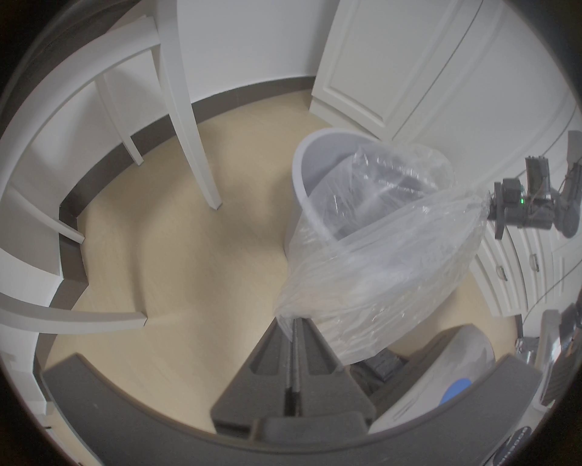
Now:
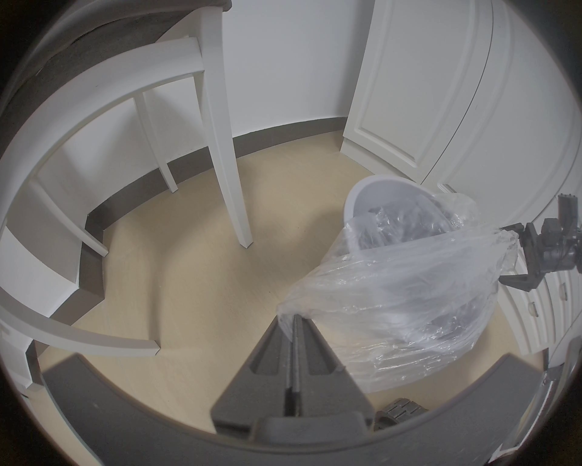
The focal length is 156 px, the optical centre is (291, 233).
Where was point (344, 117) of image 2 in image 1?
[312, 76]
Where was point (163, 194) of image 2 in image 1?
[129, 168]
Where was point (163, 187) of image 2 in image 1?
[129, 161]
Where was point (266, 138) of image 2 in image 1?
[231, 100]
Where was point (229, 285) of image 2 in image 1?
[202, 246]
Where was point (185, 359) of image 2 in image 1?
[171, 323]
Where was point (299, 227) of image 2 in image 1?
[267, 185]
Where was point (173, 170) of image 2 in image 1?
[137, 143]
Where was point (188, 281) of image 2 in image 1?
[164, 249]
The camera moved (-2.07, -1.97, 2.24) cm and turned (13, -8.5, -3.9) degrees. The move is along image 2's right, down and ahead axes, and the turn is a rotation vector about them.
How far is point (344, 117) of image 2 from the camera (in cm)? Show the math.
Same point in image 1: (312, 76)
Lens distortion: too large to triangulate
Depth by eye ≈ 83.5 cm
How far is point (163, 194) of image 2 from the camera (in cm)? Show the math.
Same point in image 1: (129, 168)
Lens distortion: too large to triangulate
Depth by eye ≈ 46.7 cm
